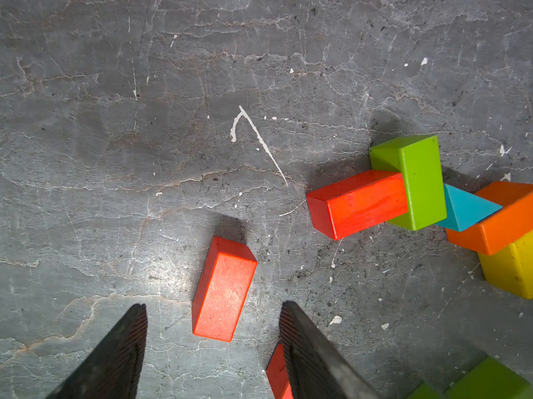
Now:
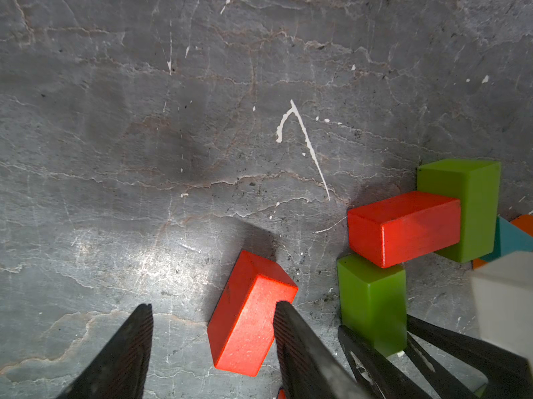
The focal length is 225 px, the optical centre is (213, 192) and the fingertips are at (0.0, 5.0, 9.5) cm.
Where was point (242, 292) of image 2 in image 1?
[210, 269]
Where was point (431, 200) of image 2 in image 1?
[377, 176]
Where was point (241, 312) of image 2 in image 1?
[209, 285]
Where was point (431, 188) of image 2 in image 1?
[380, 166]
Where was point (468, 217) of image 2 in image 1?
[409, 188]
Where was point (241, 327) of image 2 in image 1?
[210, 298]
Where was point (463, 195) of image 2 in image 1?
[402, 169]
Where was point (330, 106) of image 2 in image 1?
[275, 105]
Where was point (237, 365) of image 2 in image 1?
[212, 331]
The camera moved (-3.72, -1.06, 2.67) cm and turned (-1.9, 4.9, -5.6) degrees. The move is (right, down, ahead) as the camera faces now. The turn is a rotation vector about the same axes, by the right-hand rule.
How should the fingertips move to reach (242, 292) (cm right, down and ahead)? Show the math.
In image 1: (210, 269)
Lens distortion: small
With the camera's turn undone = (210, 269) rotated by (1.9, -4.9, 5.6) degrees = (184, 260)
Shift in x = 184 - 242 = -58 px
Pixels from centre = 184 - 213 = -29 px
Depth = (focal length × move right - pixels from centre × move ahead) / shift = (225 × (-3.72) - (-29) × 2.67) / (-58) = (-837 - (-77.43)) / (-58) = -759.57 / (-58) = 13.1 cm
Right of the camera ≈ 1.7 cm
Down from the camera ≈ 5.4 cm
From the fingertips = (right, down, depth) - fingertips = (1.7, 5.4, 13.1) - (0.0, 5.0, 9.5) = (1.7, 0.4, 3.6) cm
Between the fingers? no
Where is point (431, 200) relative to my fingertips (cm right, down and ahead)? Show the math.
In image 1: (377, 176)
Lens distortion: small
With the camera's turn undone = (377, 176) rotated by (1.9, -4.9, 5.6) degrees = (351, 184)
Shift in x = 351 - 431 = -80 px
Pixels from centre = 351 - 213 = 138 px
Depth = (focal length × move right - pixels from centre × move ahead) / shift = (225 × (-3.72) - 138 × 2.67) / (-80) = (-837 - 368.46) / (-80) = -1205.46 / (-80) = 15.1 cm
Right of the camera = (x - centre x) × depth / focal length = (431 - 213) × 15.1 / 225 = 14.6 cm
Down from the camera = (y - centre y) × depth / focal length = (200 - 192) × 15.1 / 225 = 0.5 cm
From the fingertips = (right, down, depth) - fingertips = (14.6, 0.5, 15.1) - (0.0, 5.0, 9.5) = (14.6, -4.5, 5.6) cm
Between the fingers? no
